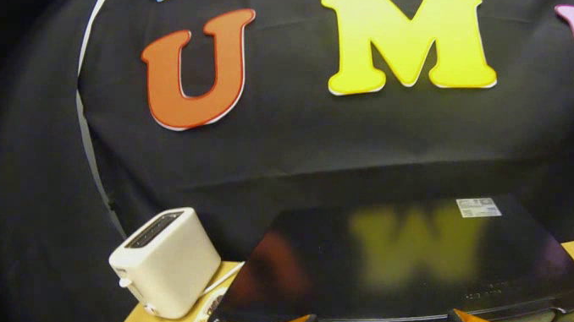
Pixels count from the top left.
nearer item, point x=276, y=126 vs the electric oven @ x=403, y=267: the electric oven @ x=403, y=267
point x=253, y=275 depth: 23 centimeters
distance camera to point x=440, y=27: 41 centimeters
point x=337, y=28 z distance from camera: 48 centimeters
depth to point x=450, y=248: 19 centimeters
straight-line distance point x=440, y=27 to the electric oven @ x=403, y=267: 51 centimeters
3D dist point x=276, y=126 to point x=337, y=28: 25 centimeters
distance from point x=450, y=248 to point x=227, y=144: 49 centimeters
